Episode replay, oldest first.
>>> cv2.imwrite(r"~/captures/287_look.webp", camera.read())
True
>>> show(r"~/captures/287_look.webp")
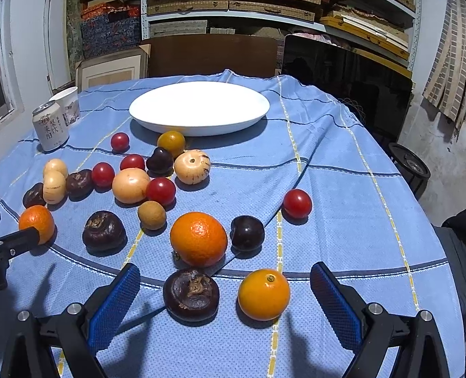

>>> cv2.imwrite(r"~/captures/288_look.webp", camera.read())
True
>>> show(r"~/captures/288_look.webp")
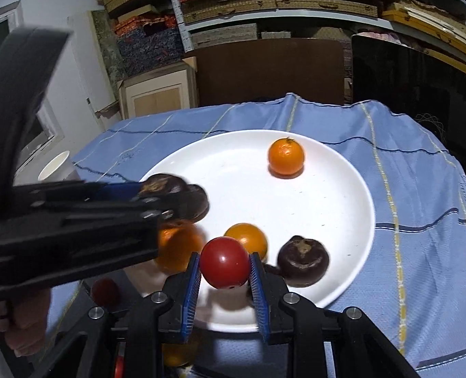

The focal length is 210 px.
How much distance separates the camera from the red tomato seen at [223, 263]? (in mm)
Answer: 100 mm
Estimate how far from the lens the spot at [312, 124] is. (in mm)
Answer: 352 mm
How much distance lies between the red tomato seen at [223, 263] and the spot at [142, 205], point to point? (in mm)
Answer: 50 mm
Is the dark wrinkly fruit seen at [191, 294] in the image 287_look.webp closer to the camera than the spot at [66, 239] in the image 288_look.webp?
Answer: nope
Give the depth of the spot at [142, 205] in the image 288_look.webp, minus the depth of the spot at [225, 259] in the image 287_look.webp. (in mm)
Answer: -74 mm
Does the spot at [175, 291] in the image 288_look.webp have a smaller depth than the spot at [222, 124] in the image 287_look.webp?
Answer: yep
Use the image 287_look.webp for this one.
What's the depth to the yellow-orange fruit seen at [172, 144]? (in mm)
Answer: 253 mm
